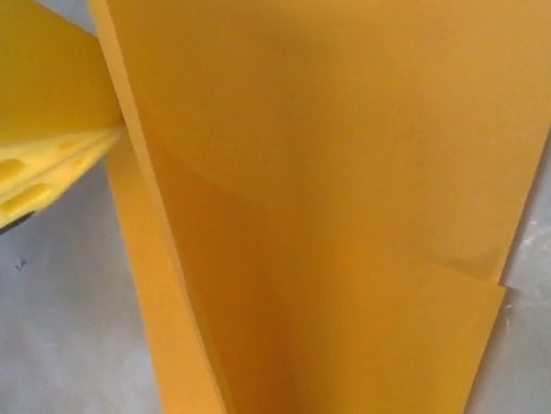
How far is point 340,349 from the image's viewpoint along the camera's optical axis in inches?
3.45

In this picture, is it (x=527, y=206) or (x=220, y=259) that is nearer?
(x=527, y=206)

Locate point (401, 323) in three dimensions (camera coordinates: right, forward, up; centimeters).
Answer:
(1.8, 8.2, -1.7)

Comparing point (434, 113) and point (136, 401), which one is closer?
point (434, 113)

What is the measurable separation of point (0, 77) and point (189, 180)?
0.118 ft

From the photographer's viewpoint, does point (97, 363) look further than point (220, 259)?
Yes

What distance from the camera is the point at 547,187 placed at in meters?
0.074

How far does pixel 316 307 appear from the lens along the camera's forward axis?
9.2 centimetres

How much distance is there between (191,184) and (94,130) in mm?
20

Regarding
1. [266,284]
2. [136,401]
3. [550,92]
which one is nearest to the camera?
[550,92]

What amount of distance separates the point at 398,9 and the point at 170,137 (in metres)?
0.046

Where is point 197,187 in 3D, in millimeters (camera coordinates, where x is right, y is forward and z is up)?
(-15, 106, 3)

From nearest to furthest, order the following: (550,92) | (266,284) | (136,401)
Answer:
1. (550,92)
2. (266,284)
3. (136,401)

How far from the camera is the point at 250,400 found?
0.306 feet

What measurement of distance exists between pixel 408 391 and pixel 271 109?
5.3 cm

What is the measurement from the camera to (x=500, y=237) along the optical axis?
0.249 ft

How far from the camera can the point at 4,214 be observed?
0.113 metres

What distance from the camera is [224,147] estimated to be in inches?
4.19

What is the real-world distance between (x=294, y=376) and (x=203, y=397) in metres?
0.027

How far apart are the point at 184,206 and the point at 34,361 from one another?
87 mm

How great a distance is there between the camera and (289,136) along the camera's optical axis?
0.326 feet

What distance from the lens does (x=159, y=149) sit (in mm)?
108

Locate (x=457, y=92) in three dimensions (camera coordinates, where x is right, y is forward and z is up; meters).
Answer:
(0.025, 0.081, 0.016)
